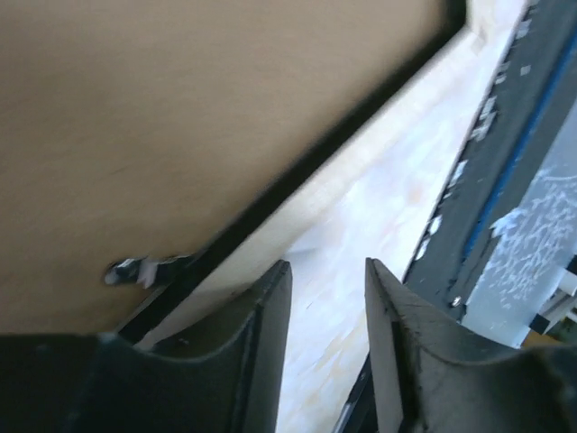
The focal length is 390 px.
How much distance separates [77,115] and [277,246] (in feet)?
0.257

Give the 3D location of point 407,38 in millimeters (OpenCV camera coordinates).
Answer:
(42, -63, 134)

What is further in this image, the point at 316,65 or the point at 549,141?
the point at 549,141

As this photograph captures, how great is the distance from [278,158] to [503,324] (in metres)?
0.477

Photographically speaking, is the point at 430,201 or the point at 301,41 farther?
the point at 430,201

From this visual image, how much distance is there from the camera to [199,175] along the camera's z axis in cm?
10.8

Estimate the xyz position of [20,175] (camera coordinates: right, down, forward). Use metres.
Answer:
(-0.052, -0.008, 0.081)

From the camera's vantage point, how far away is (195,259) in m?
0.123

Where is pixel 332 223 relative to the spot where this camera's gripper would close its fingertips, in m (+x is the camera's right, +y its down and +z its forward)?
(0.004, -0.017, 0.009)

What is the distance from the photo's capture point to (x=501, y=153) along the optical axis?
22.6cm

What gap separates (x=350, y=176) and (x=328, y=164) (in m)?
0.015

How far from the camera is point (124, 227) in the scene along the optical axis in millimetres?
102

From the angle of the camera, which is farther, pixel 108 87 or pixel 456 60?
pixel 456 60

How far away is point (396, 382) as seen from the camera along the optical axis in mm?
82

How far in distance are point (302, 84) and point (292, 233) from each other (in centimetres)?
5.4

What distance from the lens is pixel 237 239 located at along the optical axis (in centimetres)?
12.8

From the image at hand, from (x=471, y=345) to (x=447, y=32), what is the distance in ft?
0.415

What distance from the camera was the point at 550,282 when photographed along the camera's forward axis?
55.9cm

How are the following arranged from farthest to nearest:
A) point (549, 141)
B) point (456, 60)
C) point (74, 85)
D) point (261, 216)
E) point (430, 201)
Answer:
point (549, 141) > point (430, 201) > point (456, 60) > point (261, 216) > point (74, 85)

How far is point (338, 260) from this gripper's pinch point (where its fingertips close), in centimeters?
2.8

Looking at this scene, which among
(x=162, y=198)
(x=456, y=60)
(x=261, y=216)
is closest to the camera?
(x=162, y=198)

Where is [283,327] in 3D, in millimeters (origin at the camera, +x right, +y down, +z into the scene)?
(-1, 37, 130)

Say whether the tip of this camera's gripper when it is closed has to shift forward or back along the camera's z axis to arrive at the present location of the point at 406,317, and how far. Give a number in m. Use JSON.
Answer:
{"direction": "back", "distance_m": 0.062}

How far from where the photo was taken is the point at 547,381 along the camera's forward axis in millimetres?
32

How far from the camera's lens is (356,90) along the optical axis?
0.131 m

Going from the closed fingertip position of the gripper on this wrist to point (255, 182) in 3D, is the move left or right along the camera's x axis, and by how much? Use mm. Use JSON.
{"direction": "left", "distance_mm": 24}

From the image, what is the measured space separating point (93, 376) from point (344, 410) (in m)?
0.278
